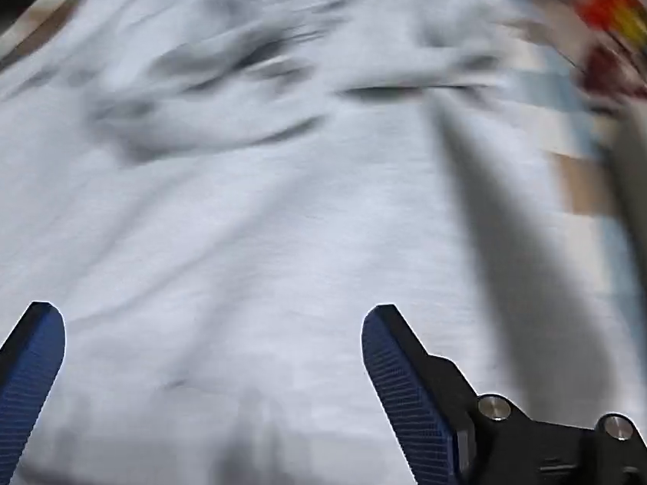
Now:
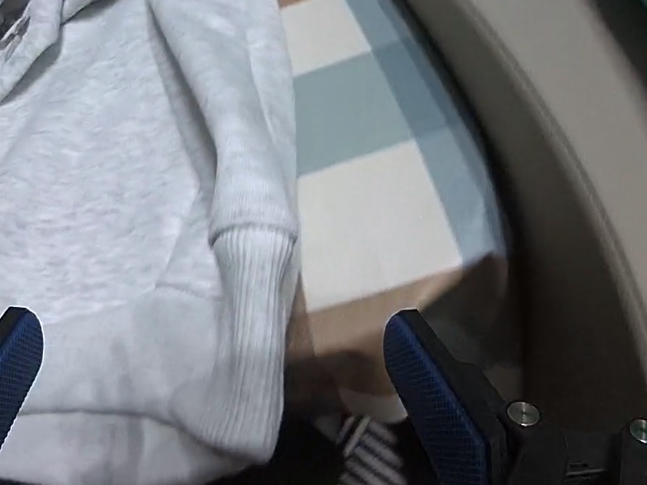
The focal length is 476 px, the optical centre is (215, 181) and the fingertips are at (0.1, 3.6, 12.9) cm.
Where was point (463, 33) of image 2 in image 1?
out of view
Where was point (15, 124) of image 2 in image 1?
[263, 178]
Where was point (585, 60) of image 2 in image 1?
out of view
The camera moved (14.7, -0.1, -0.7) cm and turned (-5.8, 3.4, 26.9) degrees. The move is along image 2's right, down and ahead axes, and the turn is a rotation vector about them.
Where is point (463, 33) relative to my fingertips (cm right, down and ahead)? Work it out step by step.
In image 1: out of view, so can't triangulate
Estimated depth ≈ 16.2 cm
Right of the camera ≈ 9.7 cm
Down from the camera ≈ -5.8 cm
Offset = (right, down, depth) − fingertips = (9.7, -5.8, 16.2) − (0.1, 3.6, 12.9) = (9.6, -9.4, 3.3) cm
Between the fingers? no
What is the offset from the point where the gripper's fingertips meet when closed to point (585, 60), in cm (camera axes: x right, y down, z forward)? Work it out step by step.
In image 1: out of view, so can't triangulate
Estimated depth ≈ 11.5 cm
Right of the camera ≈ 11.9 cm
Down from the camera ≈ -3.9 cm
Offset = (right, down, depth) − fingertips = (11.9, -3.9, 11.5) − (0.1, 3.6, 12.9) = (11.8, -7.5, -1.4) cm
Between the fingers? no
